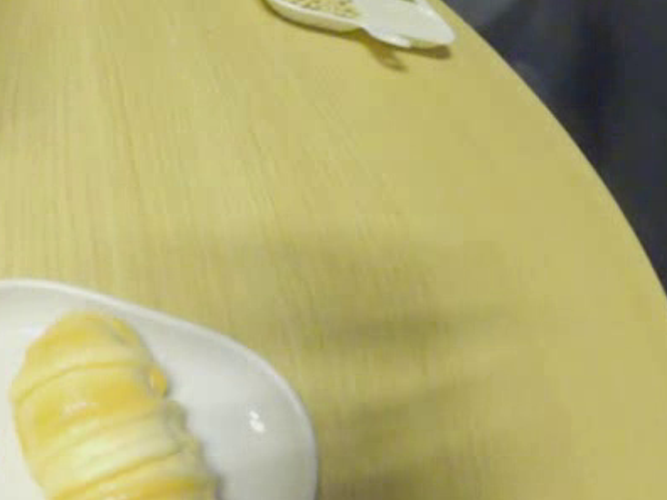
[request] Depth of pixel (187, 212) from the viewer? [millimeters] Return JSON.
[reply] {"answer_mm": 220}
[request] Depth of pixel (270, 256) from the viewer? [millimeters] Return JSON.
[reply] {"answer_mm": 219}
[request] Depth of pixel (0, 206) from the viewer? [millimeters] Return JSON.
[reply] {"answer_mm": 190}
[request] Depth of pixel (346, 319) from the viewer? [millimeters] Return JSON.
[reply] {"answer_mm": 212}
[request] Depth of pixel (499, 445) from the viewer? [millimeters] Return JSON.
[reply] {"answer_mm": 201}
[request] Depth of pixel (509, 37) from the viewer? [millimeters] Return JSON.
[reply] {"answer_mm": 778}
